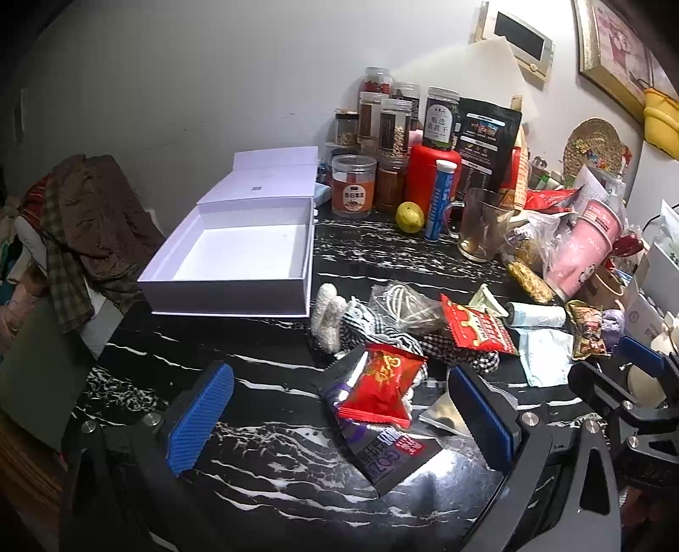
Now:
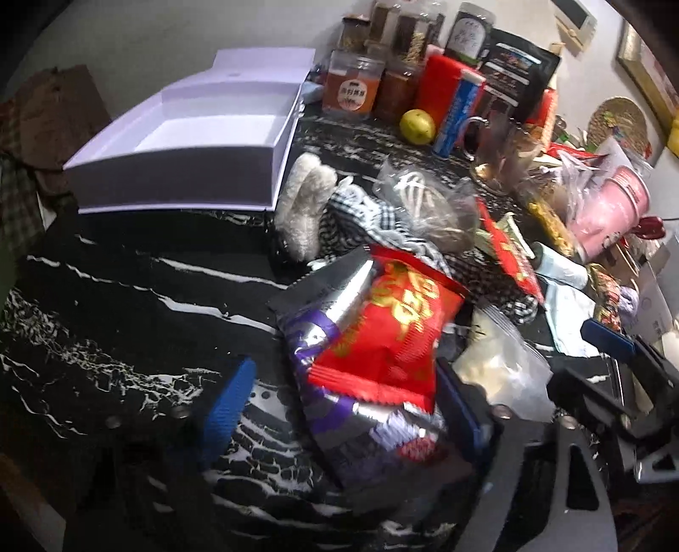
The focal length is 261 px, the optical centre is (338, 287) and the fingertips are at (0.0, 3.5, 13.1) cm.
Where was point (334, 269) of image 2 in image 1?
[349, 358]
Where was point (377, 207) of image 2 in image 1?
[372, 319]
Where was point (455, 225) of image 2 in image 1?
[427, 317]
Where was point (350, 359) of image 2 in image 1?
[358, 402]
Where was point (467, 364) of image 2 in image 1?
[441, 405]
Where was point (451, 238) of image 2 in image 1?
[426, 325]
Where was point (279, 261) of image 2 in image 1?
[316, 354]
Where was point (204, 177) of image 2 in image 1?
[257, 298]
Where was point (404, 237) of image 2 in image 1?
[388, 335]
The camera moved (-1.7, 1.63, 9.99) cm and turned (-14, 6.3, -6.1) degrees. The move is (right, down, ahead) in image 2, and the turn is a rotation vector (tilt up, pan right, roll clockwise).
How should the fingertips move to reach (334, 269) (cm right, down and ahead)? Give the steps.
Same point in image 1: (349, 358)
Lens distortion: too large to triangulate
Depth: about 11.8 cm
Right of the camera = (x - centre x) * depth / focal length = (334 - 338) * 11.8 / 261 = -0.2 cm
Down from the camera = (y - centre y) * depth / focal length = (269 - 287) * 11.8 / 261 = -0.8 cm
From the fingertips = (right, down, depth) - fingertips = (-0.2, -0.8, 11.8) - (0.0, 3.5, 13.1) = (-0.2, -4.3, -1.3) cm
Between the fingers? no
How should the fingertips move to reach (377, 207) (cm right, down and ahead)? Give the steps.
Same point in image 1: (372, 319)
Lens distortion: small
Without the rotation = (372, 319) rotated by (14, -6.3, 6.1) degrees = (343, 257)
Parallax in y = 257 - 207 = 50 px
Pixels from centre = 257 - 287 = -30 px
Depth = (focal length * move down - pixels from centre * move ahead) / parallax = (261 * 1.63 - (-30) * 9.99) / 50 = (425.43 - (-299.7)) / 50 = 725.13 / 50 = 14.5 cm
Right of the camera: about 2.2 cm
Down from the camera: about -4.6 cm
From the fingertips = (right, down, depth) - fingertips = (2.2, -4.6, 14.5) - (0.0, 3.5, 13.1) = (2.2, -8.1, 1.4) cm
Between the fingers? no
